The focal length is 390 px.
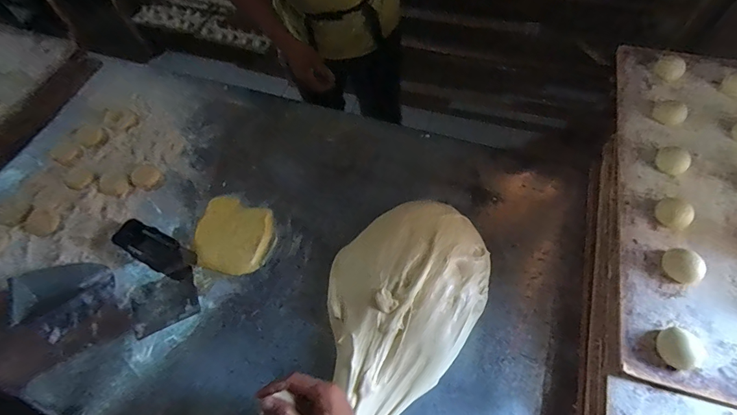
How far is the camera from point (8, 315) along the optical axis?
620 millimetres

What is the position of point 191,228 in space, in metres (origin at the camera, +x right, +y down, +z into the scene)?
(-0.302, 0.036, 0.659)

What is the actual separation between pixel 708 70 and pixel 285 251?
80.2cm

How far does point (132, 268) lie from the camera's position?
0.63 m

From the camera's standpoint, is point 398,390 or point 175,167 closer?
point 398,390

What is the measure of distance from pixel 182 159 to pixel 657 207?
0.80 meters

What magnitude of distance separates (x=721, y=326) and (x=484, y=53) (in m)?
1.51

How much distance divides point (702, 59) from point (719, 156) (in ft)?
0.77

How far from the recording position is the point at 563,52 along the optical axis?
1.72 m

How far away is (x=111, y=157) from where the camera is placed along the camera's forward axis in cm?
76.1

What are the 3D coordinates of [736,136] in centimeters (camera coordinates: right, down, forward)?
(57.9, -11.1, 61.2)

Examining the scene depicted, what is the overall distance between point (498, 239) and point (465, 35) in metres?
1.32

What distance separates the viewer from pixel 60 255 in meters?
0.65

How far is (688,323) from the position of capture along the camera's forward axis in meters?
0.46

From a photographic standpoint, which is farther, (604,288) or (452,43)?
(452,43)

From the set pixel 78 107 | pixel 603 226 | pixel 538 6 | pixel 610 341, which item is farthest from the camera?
pixel 538 6

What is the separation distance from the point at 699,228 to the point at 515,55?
141.4 cm

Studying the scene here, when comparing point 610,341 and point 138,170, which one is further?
point 138,170

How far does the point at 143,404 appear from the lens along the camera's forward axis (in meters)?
0.53

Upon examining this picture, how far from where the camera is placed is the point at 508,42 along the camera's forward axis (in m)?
1.71

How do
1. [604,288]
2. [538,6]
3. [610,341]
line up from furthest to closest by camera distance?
1. [538,6]
2. [604,288]
3. [610,341]

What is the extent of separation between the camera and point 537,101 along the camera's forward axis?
1.85 m

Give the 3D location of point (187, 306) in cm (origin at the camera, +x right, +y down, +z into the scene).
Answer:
(-27.1, 14.8, 57.5)
